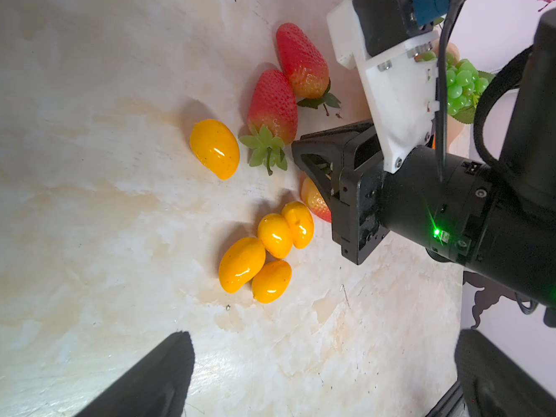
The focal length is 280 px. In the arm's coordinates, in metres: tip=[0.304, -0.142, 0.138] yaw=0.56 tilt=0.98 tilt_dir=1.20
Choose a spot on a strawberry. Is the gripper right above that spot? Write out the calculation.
Strawberry: pixel (272, 121)
Spot straight below the gripper: (168, 284)
Error right in the picture ≈ 0.058 m
Error up in the picture ≈ 0.103 m
Picture right, in the arm's axes = (cos(yaw), sin(yaw)) = (cos(0.56), sin(0.56)) = (0.847, 0.531)
Picture up, in the arm's axes = (-sin(yaw), cos(yaw)) = (-0.531, 0.847)
Move = error right × picture right + error up × picture up = 0.058 × (0.847, 0.531) + 0.103 × (-0.531, 0.847) = (-0.006, 0.118) m
Target = tip + move = (0.304, -0.142) + (-0.006, 0.118) = (0.298, -0.024) m
Length of the move = √((-0.006)² + 0.118²) = 0.118 m
Lined up (within 0.02 m)? 0.118 ≥ 0.02, so no
